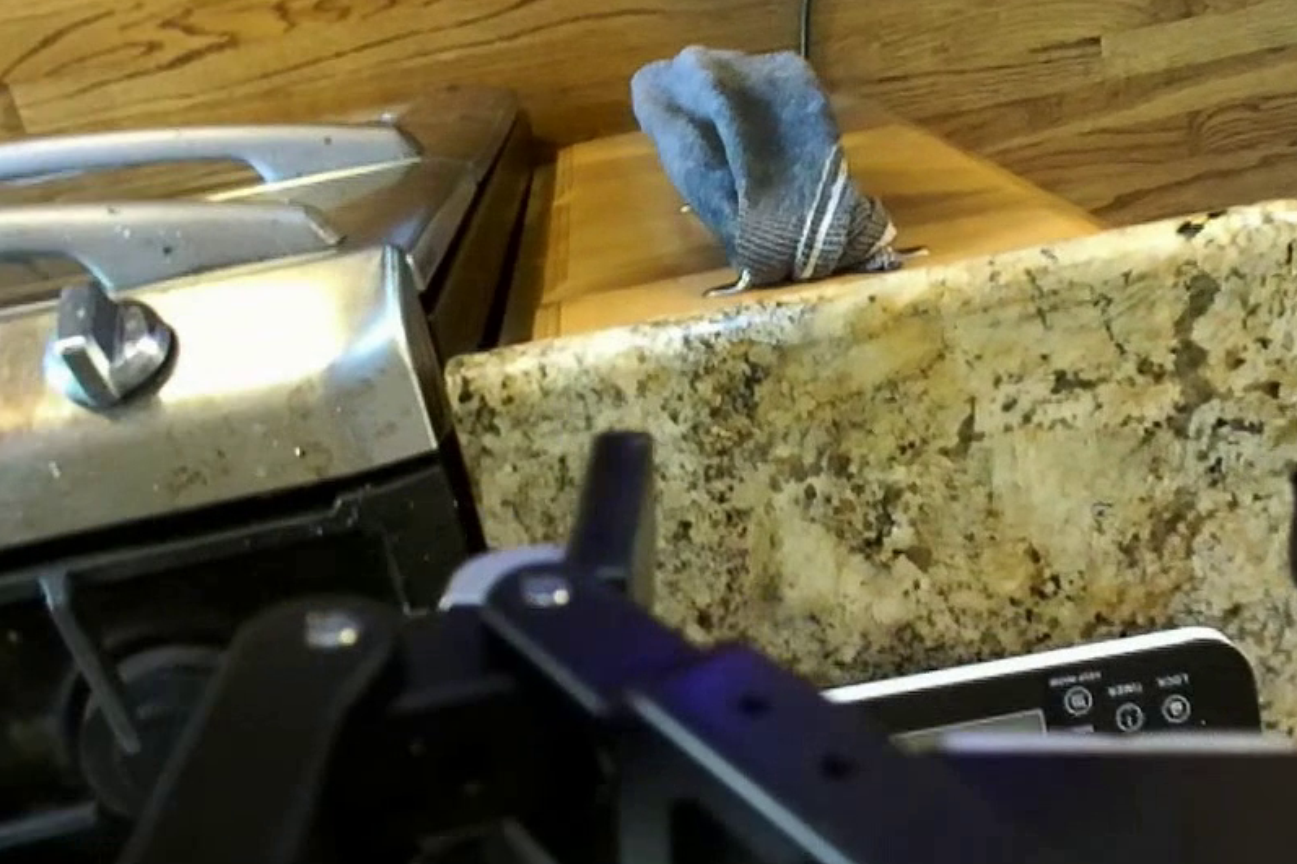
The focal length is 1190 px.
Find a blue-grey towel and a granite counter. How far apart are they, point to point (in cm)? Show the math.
Blue-grey towel: at (754, 152), depth ≈ 71.7 cm
Granite counter: at (915, 448), depth ≈ 57.9 cm
Offset across the image ≈ 18.8 cm
Depth offset = 71.7 - 57.9 = 13.8 cm
Distance = √(offset across the image² + depth offset²) = √(18.8² + 13.8²) = 23.3 cm
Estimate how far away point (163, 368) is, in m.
0.521
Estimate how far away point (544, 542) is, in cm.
57.0
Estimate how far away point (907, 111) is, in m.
1.487
